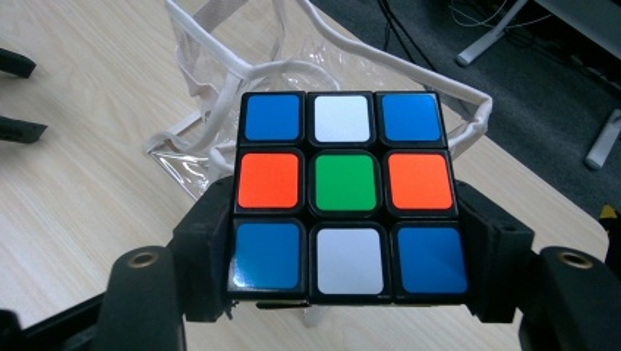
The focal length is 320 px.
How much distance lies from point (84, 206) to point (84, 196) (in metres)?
0.011

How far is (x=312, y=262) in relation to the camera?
0.077 metres

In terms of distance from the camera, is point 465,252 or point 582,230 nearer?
point 465,252

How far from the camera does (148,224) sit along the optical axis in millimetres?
303

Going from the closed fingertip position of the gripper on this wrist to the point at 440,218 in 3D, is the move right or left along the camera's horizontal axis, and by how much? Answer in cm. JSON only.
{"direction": "right", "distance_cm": 2.4}

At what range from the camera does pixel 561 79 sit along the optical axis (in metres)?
1.628

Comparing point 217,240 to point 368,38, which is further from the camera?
point 368,38

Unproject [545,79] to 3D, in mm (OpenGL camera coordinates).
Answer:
(1192, 484, -1598)

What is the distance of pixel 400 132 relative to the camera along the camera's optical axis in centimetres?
9.1

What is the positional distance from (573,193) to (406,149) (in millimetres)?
1584

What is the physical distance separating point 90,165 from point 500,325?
45.2cm

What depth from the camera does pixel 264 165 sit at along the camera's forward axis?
88 mm

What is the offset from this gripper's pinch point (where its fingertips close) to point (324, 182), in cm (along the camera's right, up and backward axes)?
(-0.5, 0.5, 2.7)

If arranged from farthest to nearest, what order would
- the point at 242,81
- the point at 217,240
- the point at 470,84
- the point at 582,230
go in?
the point at 470,84 → the point at 582,230 → the point at 242,81 → the point at 217,240

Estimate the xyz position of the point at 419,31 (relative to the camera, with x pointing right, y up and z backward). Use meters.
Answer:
(0.538, 0.707, -1.555)

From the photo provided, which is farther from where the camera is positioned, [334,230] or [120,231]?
[120,231]

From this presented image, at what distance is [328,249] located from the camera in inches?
3.06

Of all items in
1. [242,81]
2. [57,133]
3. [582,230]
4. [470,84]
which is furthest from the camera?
[470,84]

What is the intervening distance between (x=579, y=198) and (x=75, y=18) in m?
1.664

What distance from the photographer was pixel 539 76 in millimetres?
1598

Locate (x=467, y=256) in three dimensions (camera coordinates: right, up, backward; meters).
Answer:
(0.038, -0.020, -0.077)

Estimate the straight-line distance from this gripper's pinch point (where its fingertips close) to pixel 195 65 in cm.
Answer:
17.4

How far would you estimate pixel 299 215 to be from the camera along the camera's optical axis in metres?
0.083

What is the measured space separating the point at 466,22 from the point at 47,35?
186.0 cm

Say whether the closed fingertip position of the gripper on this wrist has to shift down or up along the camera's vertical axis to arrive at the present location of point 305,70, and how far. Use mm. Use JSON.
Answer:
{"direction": "up", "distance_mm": 87}

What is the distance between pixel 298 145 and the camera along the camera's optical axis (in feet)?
0.296

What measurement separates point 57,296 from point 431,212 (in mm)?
313
